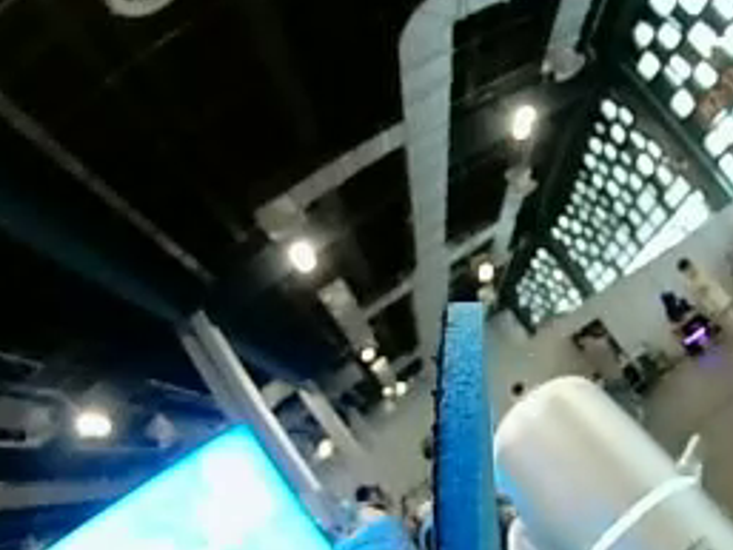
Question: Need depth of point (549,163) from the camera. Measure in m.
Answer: 8.42

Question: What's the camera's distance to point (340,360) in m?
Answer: 8.44

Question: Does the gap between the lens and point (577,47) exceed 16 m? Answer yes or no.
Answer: No.

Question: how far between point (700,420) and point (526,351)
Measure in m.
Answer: 2.92

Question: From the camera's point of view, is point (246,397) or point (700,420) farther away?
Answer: point (246,397)

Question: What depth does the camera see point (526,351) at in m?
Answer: 7.72

